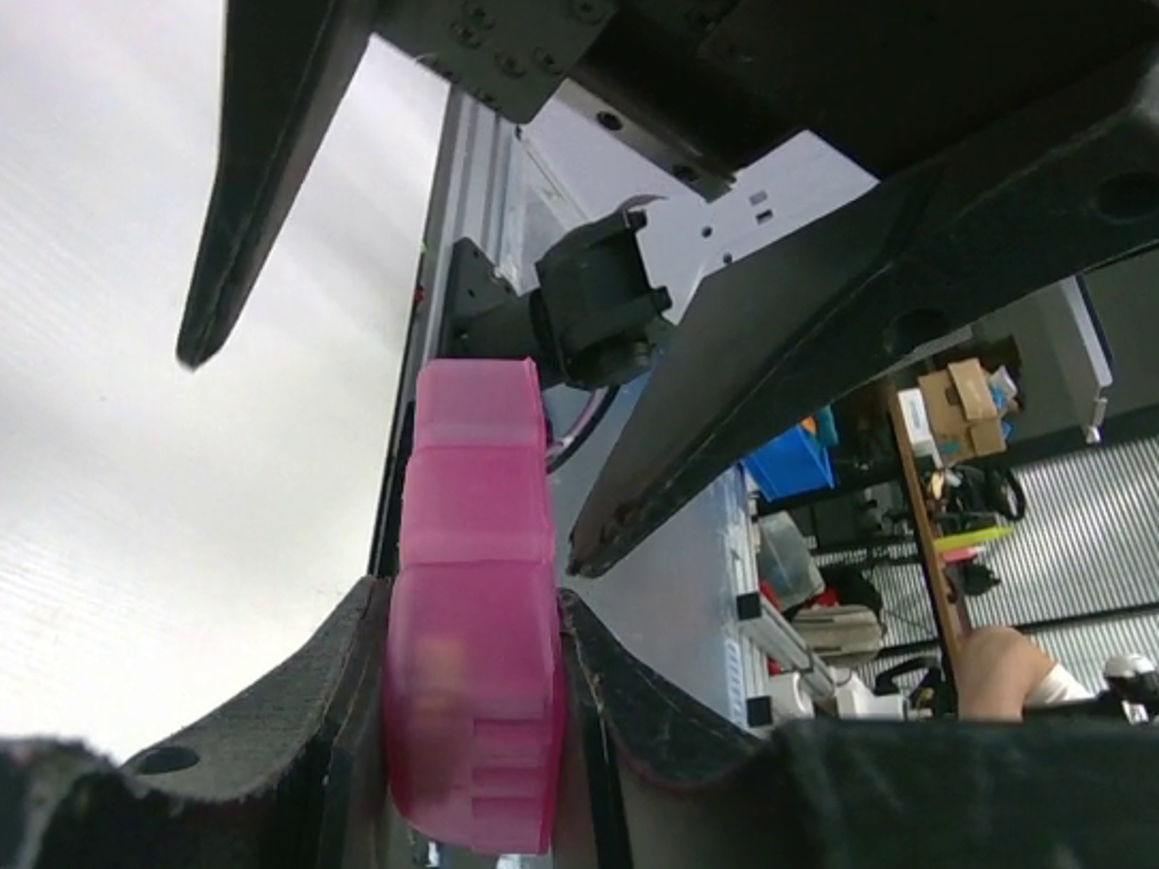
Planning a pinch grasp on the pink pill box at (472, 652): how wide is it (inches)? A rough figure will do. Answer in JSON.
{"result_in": 1}
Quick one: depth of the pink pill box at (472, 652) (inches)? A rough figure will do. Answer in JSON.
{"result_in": 4}
